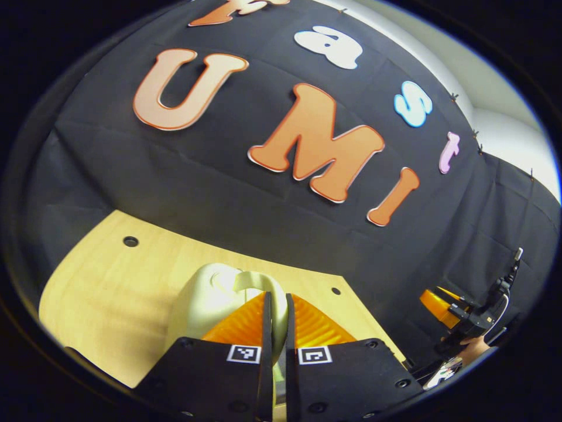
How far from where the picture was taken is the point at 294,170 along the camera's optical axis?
1.920 ft

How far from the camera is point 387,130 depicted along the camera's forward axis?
546 millimetres

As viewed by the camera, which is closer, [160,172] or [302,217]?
[160,172]

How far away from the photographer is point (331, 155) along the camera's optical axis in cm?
57.5

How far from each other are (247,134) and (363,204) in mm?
514

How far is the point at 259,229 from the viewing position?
69.6cm

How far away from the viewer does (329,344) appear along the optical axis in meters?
0.064

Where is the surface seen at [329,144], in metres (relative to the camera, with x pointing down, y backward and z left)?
(-0.242, -0.553, -0.154)

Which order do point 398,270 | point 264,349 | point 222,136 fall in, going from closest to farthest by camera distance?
point 264,349 < point 222,136 < point 398,270

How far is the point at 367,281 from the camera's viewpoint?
977 millimetres

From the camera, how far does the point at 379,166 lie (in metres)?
0.611

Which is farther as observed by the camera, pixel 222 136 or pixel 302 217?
pixel 302 217

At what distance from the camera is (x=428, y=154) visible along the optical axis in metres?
0.606

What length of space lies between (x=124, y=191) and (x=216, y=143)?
407 millimetres

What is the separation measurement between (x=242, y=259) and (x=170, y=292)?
1.168 ft

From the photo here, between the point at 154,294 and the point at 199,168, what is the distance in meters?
0.445

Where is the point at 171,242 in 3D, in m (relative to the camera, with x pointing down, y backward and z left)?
(0.134, -0.606, 0.411)

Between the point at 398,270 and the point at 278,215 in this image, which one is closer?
the point at 278,215

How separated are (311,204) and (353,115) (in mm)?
387

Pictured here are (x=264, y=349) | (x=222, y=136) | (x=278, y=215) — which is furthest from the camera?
(x=278, y=215)

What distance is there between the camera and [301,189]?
62.6 centimetres

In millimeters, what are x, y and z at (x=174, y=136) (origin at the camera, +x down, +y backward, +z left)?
(-257, -457, 319)

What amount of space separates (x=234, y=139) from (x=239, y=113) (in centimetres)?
9.2
